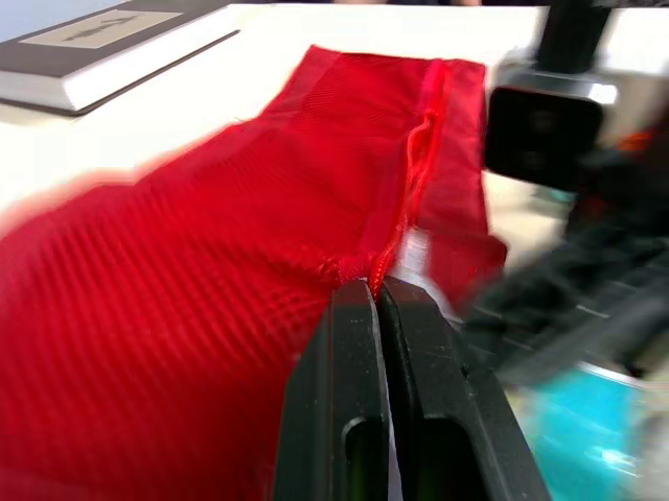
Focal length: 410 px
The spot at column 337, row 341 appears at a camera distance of 6.7cm.
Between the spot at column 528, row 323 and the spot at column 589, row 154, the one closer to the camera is the spot at column 528, row 323.
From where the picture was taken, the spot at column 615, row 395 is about 11.0cm away.
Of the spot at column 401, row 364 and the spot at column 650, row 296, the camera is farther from the spot at column 650, row 296.
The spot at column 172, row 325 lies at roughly 11.0cm from the camera.
